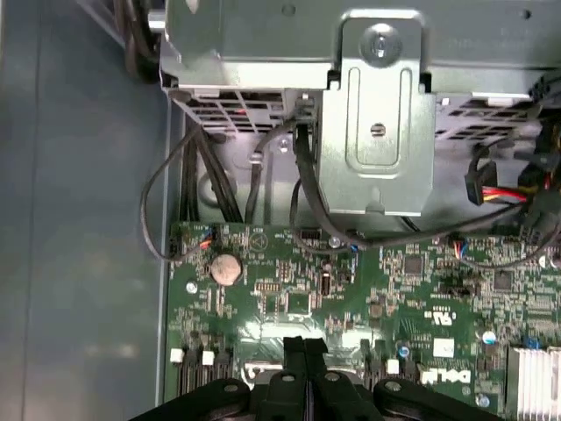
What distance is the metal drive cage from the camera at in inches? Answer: 5.8 inches
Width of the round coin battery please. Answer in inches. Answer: 0.8 inches
